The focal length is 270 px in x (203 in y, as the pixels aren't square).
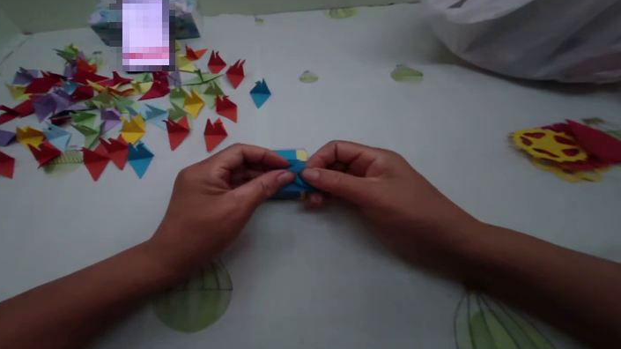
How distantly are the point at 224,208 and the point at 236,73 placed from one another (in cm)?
27.7

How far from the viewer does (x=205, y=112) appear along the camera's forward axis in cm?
32.5

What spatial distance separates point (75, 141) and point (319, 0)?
54.6 cm

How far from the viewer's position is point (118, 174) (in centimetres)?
27.7

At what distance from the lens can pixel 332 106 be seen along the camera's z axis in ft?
1.149

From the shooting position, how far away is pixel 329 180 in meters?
0.218

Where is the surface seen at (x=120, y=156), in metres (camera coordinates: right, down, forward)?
(-0.216, -0.023, 0.283)

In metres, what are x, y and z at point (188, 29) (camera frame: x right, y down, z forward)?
(-0.204, -0.325, 0.388)

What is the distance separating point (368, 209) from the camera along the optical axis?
210 mm

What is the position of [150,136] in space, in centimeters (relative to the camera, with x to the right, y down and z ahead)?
(-19.5, -5.7, 30.3)

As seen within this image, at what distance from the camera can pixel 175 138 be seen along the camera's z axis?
1.001 feet

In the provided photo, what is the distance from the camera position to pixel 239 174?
0.234 m

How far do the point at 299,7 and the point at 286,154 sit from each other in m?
0.439

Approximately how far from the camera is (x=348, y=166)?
0.249 m

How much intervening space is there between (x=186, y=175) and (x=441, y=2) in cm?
36.7

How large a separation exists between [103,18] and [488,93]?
586mm

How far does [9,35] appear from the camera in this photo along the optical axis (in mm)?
376

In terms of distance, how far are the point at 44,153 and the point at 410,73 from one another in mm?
495
